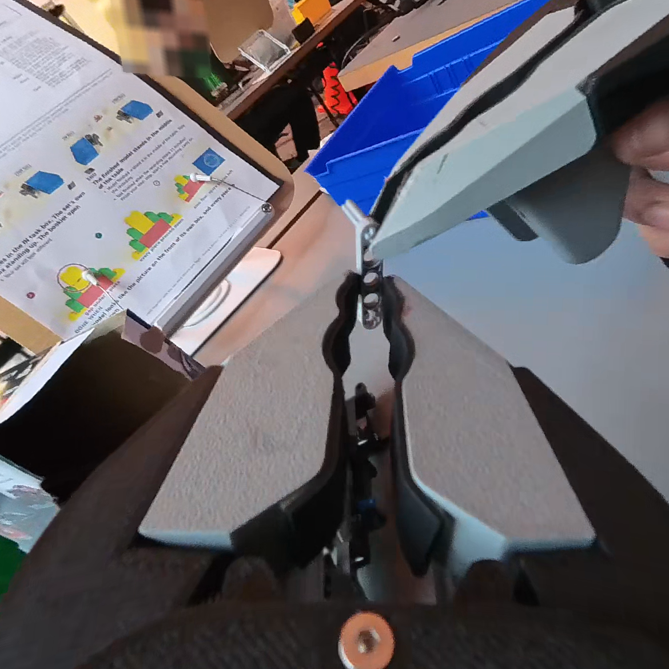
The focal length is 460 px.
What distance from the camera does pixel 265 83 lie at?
1800 millimetres

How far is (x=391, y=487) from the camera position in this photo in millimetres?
282

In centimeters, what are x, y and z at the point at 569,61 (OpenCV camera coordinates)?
(6.1, -7.0, 11.2)

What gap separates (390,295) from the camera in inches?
4.74

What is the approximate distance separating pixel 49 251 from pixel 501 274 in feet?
1.44

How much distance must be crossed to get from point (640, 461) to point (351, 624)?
8.34 inches

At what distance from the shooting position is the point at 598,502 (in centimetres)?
6.6

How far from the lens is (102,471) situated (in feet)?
0.26

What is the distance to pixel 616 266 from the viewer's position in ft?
0.94

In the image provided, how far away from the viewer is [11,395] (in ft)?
1.17

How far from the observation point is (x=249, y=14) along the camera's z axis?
6.259ft

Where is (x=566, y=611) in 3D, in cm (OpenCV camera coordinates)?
(2.9, 3.4, 5.5)

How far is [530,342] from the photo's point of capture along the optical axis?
289mm

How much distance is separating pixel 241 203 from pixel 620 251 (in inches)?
16.06

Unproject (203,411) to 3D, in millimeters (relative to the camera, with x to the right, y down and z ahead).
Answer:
(-23, 14, 87)

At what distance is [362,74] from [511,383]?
0.87 metres
